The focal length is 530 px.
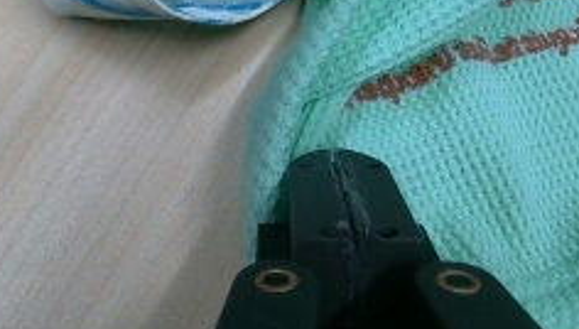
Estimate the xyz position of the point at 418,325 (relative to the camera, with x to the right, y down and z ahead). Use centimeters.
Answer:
(1.7, 2.1, 6.9)

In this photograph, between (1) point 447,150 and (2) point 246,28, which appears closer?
(1) point 447,150

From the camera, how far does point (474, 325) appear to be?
62 mm

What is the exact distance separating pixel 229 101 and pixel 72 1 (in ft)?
0.133

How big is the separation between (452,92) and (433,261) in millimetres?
42

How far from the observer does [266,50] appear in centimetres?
12.7

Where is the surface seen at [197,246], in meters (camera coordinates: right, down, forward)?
(-0.019, 0.017, 0.110)

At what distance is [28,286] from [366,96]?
0.076 metres

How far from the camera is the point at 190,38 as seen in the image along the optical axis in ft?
0.411

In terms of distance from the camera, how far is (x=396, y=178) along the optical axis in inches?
3.91

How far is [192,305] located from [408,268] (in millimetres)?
49

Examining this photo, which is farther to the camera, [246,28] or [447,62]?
[246,28]

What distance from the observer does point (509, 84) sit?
0.367ft

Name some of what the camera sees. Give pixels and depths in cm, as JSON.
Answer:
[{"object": "green cloth", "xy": [555, 101], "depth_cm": 12.6}]

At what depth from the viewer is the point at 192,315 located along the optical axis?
10.6 cm

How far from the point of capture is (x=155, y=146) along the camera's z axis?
116 millimetres

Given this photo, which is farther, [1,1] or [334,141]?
[1,1]

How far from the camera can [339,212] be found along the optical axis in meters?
0.082
